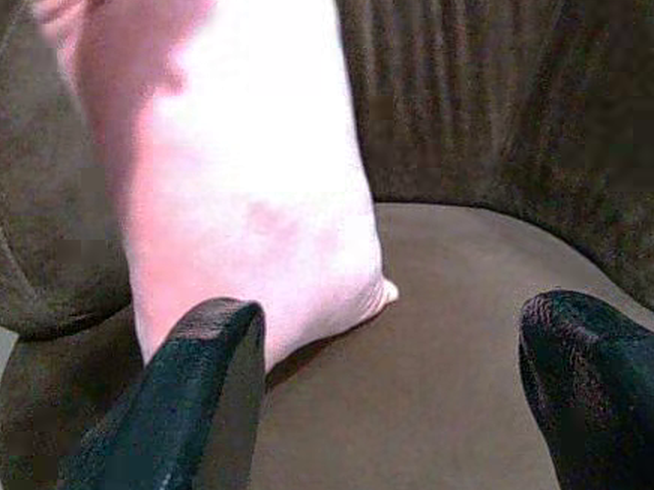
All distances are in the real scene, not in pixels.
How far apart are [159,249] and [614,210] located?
18.04 inches

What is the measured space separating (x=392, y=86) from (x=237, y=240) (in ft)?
1.03

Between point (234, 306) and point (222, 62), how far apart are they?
419mm

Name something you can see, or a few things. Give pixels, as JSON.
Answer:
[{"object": "seat", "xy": [495, 397]}]

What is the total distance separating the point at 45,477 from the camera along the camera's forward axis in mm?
535

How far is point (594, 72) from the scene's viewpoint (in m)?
0.61

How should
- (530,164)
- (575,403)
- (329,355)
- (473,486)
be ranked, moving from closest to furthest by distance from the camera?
(575,403)
(473,486)
(329,355)
(530,164)

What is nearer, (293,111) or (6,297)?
(293,111)

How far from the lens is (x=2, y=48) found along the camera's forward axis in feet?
1.81

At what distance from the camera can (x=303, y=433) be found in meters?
0.51

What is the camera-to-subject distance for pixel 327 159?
1.706ft

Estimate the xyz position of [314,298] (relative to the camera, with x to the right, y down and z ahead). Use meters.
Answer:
(-0.012, 0.046, 0.517)

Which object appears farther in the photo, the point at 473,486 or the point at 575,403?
the point at 473,486

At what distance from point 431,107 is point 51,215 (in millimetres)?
416

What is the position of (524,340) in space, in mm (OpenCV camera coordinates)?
(33, 16, 101)

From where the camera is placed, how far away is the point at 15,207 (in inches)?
21.93

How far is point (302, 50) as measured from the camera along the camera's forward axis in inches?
20.50

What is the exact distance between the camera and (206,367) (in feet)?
0.24
